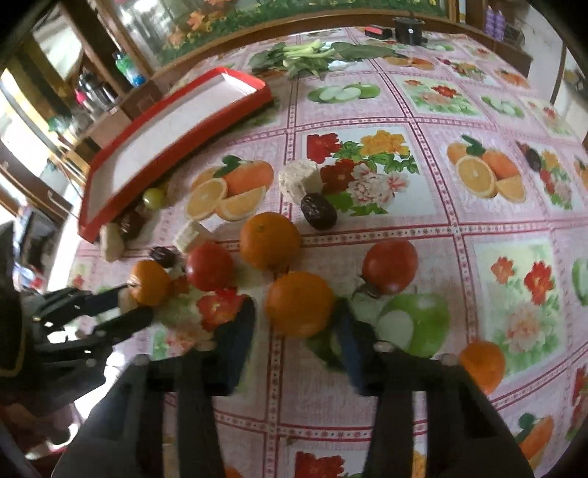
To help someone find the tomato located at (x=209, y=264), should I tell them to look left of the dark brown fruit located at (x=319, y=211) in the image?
yes
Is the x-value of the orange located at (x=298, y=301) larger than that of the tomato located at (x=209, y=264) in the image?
yes
